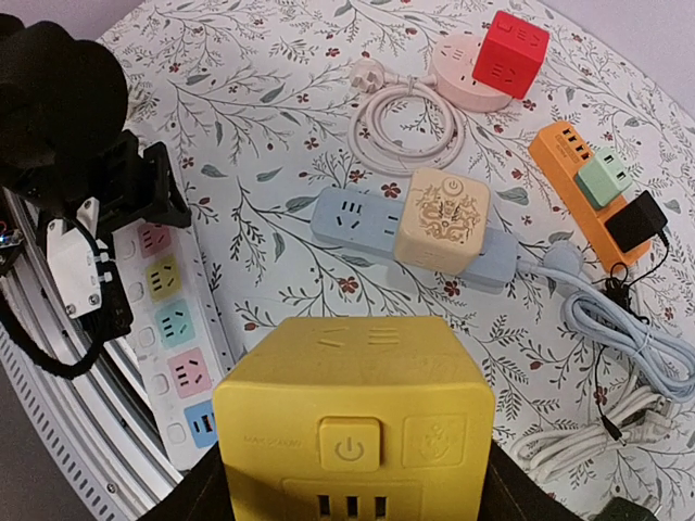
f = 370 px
**Which side is the floral cloth located at 240,86 on compared to the red cube located at 515,46 in the image, right or left?**
left

**Does the beige cube located at 440,236 exceed the width that fits between gripper fingers opened to 0.86 inches?**
yep

**Which is it in the photo: is the beige cube located at 440,236 up or down from the floral cloth located at 240,86?**
down

**With the floral cloth located at 240,86 as the goal, is the required motion of the beige cube located at 440,236 to the left or to the right in the image?**
left

**The beige cube located at 440,236 is staying where it is; to get the floral cloth located at 240,86 there, must it go farther from the camera or closer to it?**
closer

**Considering only the vertical axis of the image, is the beige cube located at 440,236 down or up from the red cube located at 515,46?**
down

